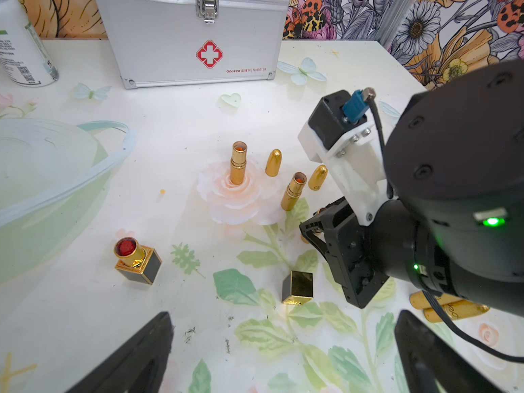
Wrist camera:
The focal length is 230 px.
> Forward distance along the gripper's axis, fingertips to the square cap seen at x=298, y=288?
9.9 cm or so.
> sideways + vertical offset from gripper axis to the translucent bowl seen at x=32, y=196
The sideways and vertical offset from the gripper's axis to the translucent bowl seen at x=32, y=196 is 26.9 cm to the left and 2.2 cm down.
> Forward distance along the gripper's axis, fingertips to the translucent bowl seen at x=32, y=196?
15.2 cm or so.
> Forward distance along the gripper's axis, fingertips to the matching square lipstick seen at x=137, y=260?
8.7 cm or so.
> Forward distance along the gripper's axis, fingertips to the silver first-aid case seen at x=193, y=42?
33.5 cm or so.
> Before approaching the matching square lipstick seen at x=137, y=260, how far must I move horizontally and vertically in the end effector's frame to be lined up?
Move 12.6 cm to the left and 4.5 cm down.
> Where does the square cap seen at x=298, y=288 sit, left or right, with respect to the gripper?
I'm going with right.
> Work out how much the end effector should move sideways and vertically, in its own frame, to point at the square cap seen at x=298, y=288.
The in-plane displacement from the gripper axis to the square cap seen at x=298, y=288 amounts to 1.1 cm to the right and 8.8 cm down.
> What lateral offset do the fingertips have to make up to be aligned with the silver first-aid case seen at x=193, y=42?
13.8 cm to the left, more or less.
